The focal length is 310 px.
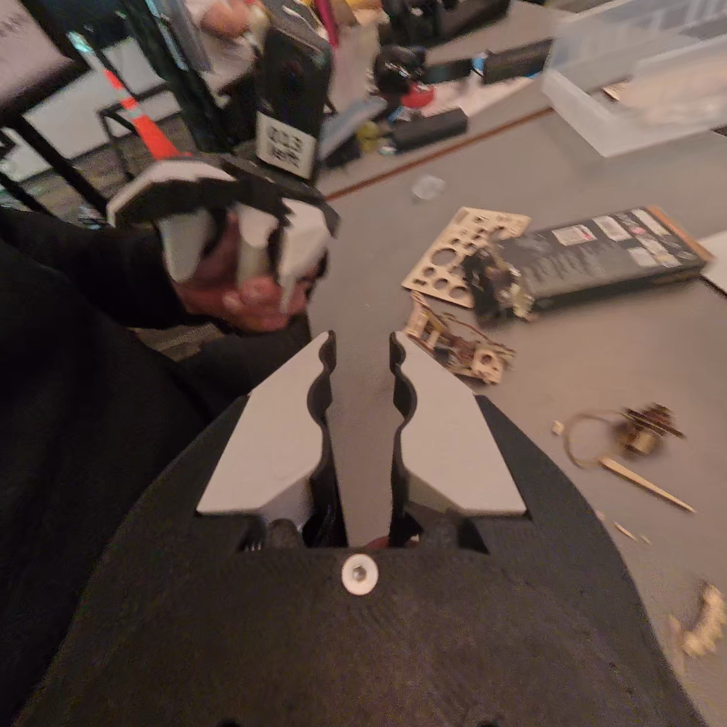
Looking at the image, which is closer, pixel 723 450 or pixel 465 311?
pixel 723 450

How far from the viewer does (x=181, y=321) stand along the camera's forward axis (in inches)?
12.37

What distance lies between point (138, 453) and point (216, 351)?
0.212 m

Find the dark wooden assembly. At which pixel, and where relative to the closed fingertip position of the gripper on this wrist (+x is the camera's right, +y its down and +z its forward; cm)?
(495, 283), offset (13.8, -6.9, 16.6)

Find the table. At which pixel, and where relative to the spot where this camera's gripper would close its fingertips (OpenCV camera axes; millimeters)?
(551, 373), offset (172, 24, 128)

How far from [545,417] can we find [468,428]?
22.2cm

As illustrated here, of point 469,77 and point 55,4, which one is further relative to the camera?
point 55,4

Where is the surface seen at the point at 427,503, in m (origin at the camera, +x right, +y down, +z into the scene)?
(0.014, 0.031, 0.068)

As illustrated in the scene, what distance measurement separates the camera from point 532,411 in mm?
267

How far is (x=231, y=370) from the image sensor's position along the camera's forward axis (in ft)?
1.213

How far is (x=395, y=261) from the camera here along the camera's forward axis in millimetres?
416

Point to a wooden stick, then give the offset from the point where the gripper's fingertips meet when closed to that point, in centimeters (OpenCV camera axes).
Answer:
[646,485], offset (20.1, 10.1, 6.4)

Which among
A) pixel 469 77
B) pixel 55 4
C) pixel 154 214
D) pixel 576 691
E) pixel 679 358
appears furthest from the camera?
pixel 55 4

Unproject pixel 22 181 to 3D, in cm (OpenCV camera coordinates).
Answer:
(-432.3, -230.9, 386.3)

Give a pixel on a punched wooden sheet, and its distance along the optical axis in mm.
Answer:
(444, 255), 397 mm

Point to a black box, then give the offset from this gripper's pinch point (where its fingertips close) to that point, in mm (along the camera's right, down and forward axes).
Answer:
(606, 251), offset (242, -96, 152)

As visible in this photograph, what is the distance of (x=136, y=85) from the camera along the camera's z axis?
3018 mm

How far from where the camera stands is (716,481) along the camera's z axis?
0.692ft

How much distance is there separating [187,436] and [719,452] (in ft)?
1.295

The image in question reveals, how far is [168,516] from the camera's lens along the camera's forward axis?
61 millimetres

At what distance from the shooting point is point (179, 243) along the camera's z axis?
0.552ft

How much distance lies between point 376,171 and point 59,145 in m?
5.425

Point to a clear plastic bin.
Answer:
[629, 98]
